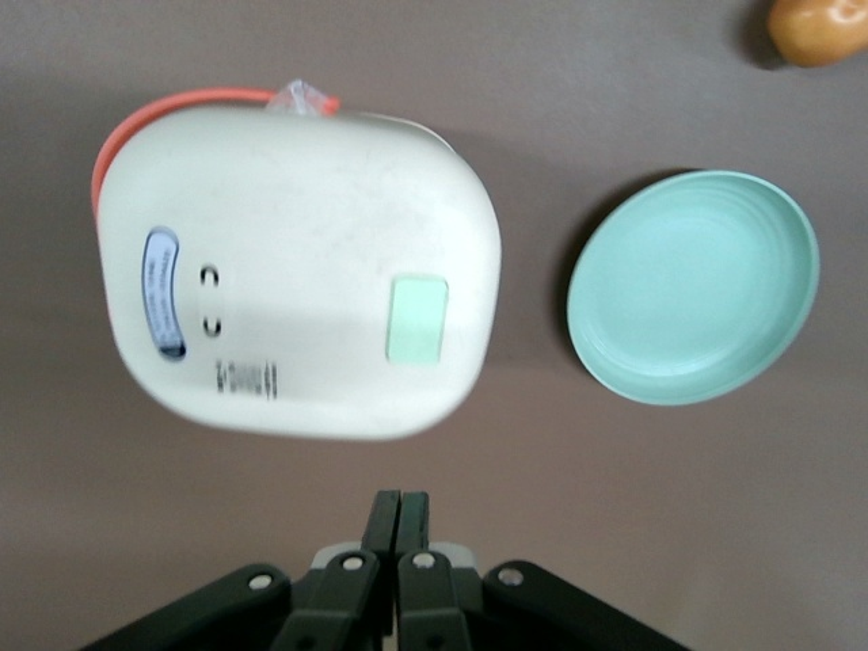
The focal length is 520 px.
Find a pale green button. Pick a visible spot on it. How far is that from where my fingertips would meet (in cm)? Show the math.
Where the fingertips would meet: pixel (407, 506), depth ≈ 15.5 cm
Pale green button: pixel (417, 318), depth ≈ 24.3 cm
Forward = object depth − fingertip depth = 24.3 − 15.5 = 8.8 cm
Right of the fingertips ≈ -0.1 cm
Down from the fingertips ≈ -5.7 cm
Total distance = √(forward² + right² + down²) = √(8.8² + (-0.1)² + (-5.7)²) = 10.5 cm
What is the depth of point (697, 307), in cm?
43.9
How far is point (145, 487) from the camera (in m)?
0.509
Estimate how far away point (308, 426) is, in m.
0.270
